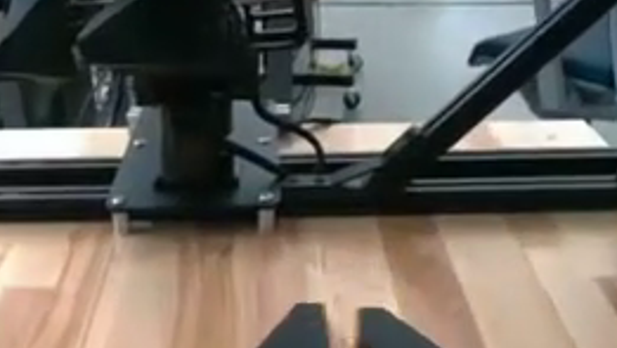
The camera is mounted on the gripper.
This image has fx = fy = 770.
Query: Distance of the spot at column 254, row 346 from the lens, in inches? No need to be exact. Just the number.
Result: 18
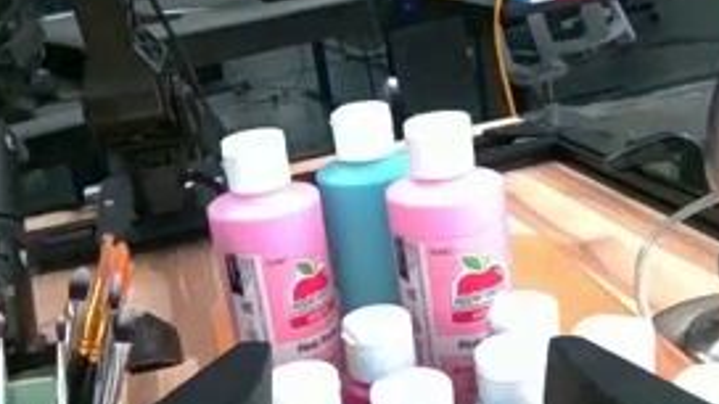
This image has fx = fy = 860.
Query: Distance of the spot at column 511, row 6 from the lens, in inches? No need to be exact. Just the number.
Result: 99
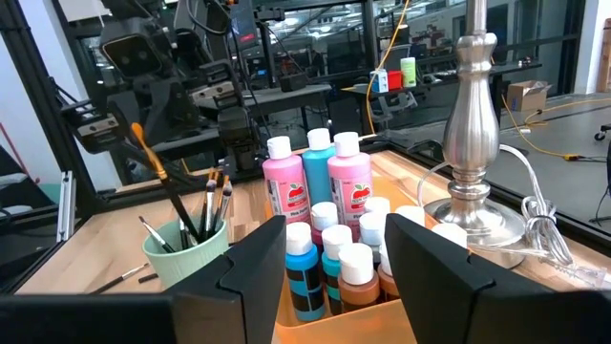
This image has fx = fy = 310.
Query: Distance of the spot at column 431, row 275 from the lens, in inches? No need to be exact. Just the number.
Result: 3
